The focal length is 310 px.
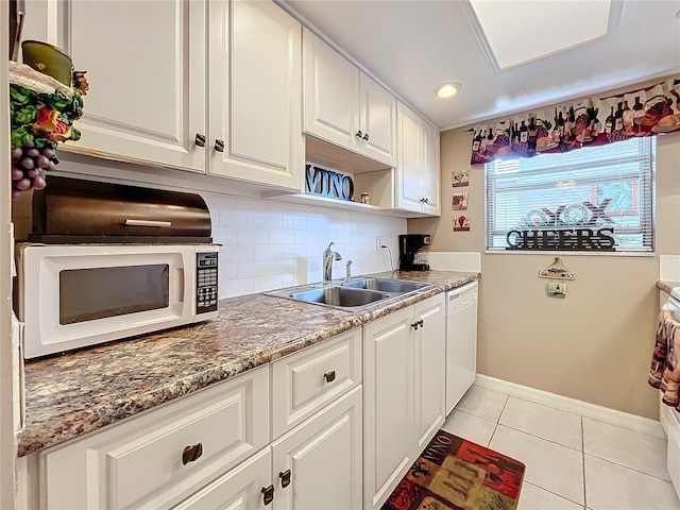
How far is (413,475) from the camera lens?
1.61 meters

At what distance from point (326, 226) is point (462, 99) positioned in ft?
4.30

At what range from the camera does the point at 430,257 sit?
2.83 m

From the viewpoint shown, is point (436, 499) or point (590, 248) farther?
point (590, 248)

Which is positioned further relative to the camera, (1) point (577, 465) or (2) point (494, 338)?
(2) point (494, 338)

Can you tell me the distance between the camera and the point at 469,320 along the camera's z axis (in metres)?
2.33

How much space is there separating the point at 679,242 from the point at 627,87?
104cm

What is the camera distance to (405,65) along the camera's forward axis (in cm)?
173

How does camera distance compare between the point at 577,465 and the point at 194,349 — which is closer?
the point at 194,349

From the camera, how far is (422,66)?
1739 millimetres

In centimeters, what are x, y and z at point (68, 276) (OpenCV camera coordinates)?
(-65, 5, 73)

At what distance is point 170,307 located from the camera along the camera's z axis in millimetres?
938

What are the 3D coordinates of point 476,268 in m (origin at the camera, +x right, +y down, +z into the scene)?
(1.15, 0.11, 2.60)

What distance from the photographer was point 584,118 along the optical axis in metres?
2.08

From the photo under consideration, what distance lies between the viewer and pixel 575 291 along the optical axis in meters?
2.19

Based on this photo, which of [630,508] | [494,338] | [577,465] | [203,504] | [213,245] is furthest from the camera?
[494,338]

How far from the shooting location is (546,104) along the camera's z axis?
224 centimetres

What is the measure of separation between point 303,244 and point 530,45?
5.37 ft

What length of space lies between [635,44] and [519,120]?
787 millimetres

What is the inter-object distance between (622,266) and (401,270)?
1.49 m

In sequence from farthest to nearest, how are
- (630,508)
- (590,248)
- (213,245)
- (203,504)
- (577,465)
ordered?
(590,248)
(577,465)
(630,508)
(213,245)
(203,504)

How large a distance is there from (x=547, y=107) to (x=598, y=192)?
0.71 m

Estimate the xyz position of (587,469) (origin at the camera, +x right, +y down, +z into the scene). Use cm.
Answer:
(133, 115, 166)
